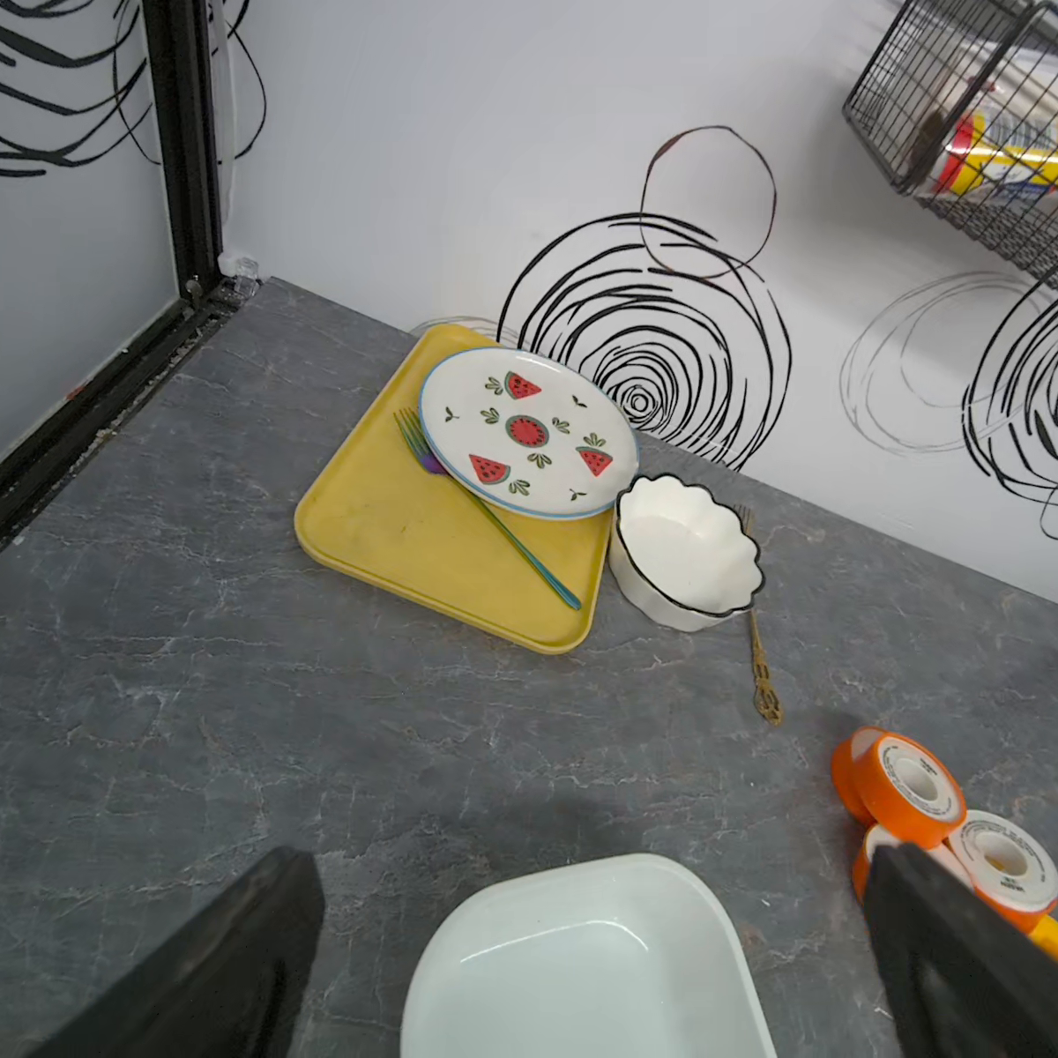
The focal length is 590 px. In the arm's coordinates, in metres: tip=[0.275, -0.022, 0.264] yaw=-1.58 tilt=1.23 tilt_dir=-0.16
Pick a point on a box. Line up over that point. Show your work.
Box: at (576, 962)
Spot straight below the gripper: (374, 1025)
Error right in the image ≈ 0.100 m
Error up in the image ≈ 0.028 m
Image right, in the arm's axes = (cos(yaw), sin(yaw)) = (cos(-1.58), sin(-1.58)) = (-0.009, -1.000)
Image up, in the arm's axes = (-sin(yaw), cos(yaw)) = (1.000, -0.009)
Move = error right × image right + error up × image up = 0.100 × (-0.009, -1.000) + 0.028 × (1.000, -0.009) = (0.027, -0.100) m
Target = tip + move = (0.275, -0.022) + (0.027, -0.100) = (0.302, -0.122) m
Distance to move = √(0.027² + (-0.100)²) = 0.104 m
Lined up to begin with (within 0.02 m)? 0.104 ≥ 0.02, so no
